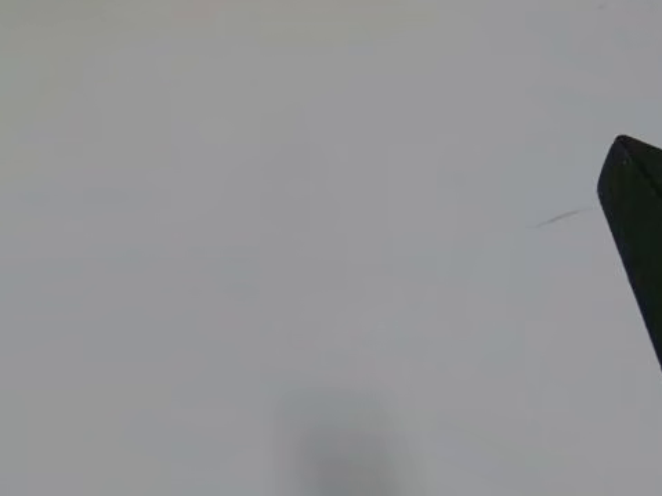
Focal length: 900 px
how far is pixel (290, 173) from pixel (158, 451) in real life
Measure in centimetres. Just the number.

10.8

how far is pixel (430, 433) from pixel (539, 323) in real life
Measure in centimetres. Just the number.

4.9

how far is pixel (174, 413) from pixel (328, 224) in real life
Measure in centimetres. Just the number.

8.0

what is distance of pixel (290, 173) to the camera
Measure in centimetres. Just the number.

28.5

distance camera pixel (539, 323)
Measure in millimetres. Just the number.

253

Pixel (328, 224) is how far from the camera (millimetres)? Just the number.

271

